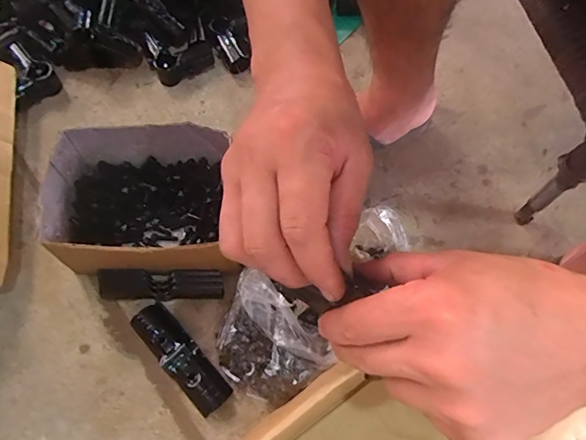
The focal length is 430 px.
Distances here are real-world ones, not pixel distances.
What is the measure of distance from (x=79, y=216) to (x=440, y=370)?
1.489 ft

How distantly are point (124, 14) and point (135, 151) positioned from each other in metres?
0.225

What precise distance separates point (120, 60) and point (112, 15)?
0.190 feet

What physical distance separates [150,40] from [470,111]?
0.473 meters

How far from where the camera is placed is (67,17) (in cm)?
65.9

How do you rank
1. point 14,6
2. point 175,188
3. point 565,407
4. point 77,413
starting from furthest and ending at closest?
1. point 14,6
2. point 175,188
3. point 77,413
4. point 565,407

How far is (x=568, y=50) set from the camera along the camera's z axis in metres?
0.417

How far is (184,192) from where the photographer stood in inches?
20.68

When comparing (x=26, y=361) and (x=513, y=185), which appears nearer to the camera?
(x=26, y=361)

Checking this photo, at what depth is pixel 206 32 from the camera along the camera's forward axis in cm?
63.1

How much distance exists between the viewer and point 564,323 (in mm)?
191

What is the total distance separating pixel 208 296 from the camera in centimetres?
48.7

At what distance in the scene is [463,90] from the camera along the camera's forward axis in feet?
2.077

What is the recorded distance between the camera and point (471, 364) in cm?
18.4

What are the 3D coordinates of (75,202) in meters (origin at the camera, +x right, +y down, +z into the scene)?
(-0.257, -0.020, 0.512)

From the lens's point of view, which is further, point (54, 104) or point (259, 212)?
point (54, 104)

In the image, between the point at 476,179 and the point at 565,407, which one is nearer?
the point at 565,407

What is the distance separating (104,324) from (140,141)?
21.4 centimetres

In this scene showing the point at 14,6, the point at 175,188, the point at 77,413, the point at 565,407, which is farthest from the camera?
the point at 14,6

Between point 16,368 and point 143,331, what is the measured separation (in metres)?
0.141

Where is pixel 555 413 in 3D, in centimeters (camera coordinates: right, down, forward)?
(12.0, 8.9, 19.8)

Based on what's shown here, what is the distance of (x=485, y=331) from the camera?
0.187 meters

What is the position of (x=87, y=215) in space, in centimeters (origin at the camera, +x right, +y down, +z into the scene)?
(-24.3, -0.5, 51.3)
